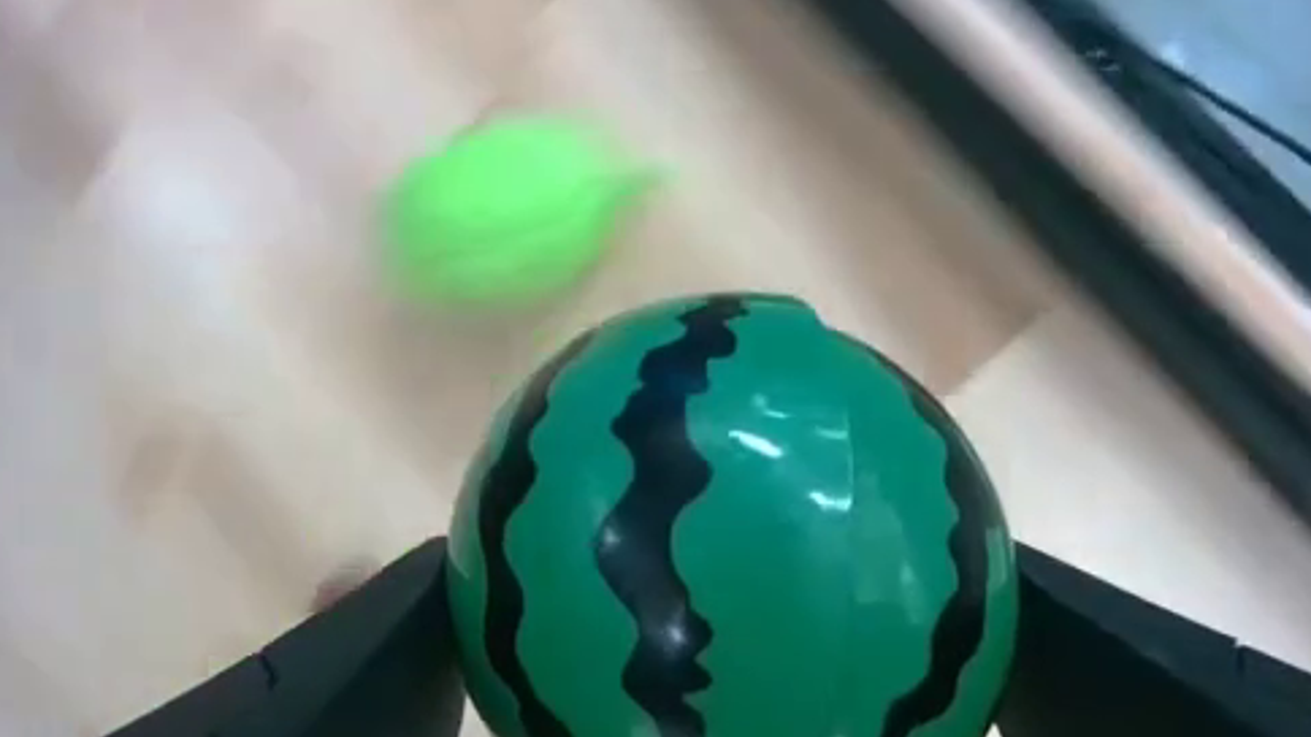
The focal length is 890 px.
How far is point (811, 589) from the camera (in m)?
0.072
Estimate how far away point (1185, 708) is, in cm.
6.9
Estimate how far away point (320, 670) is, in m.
0.071
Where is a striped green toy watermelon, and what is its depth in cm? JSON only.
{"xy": [729, 592], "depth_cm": 7.2}
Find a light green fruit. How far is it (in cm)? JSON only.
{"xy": [507, 207], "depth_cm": 23.0}
